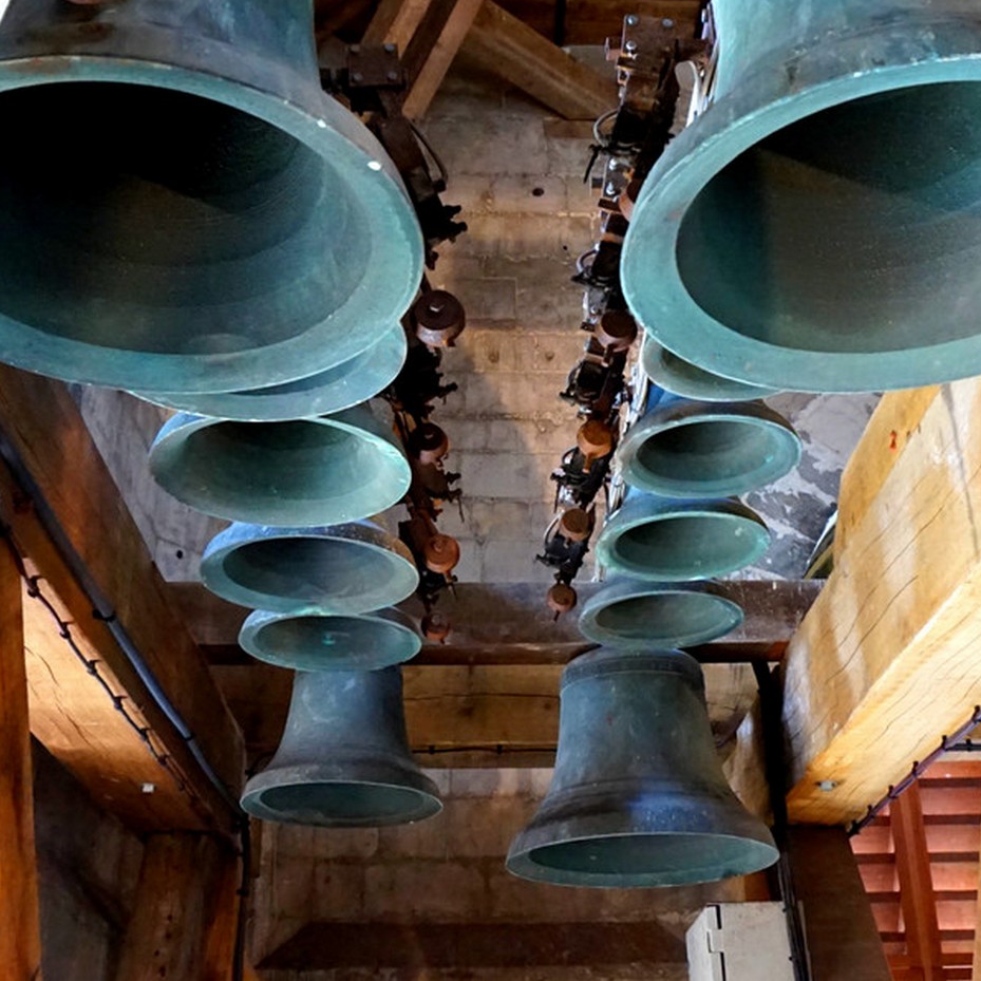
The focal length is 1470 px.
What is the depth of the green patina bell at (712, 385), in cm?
264.1
